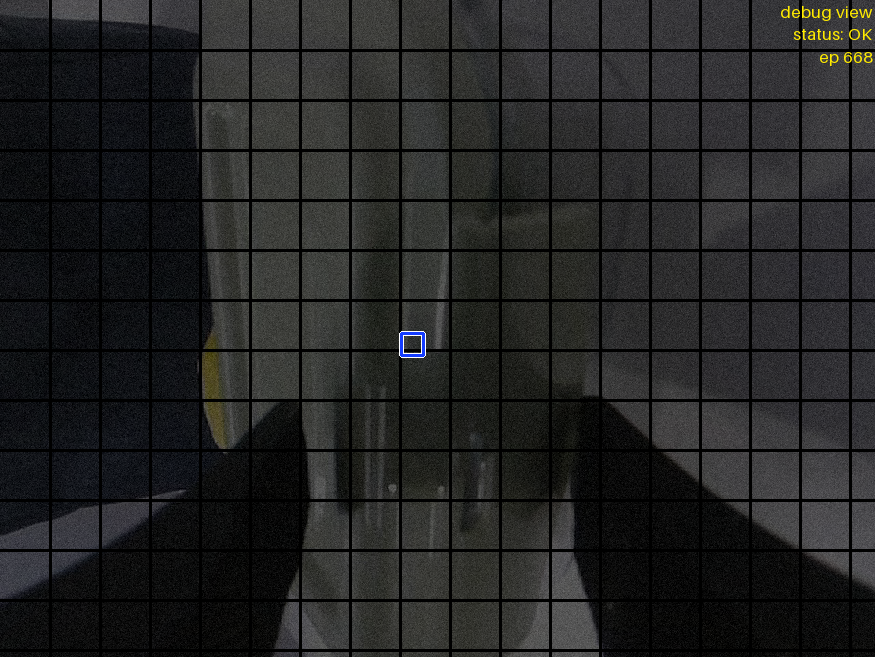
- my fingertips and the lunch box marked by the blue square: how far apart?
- Around 0.029 m
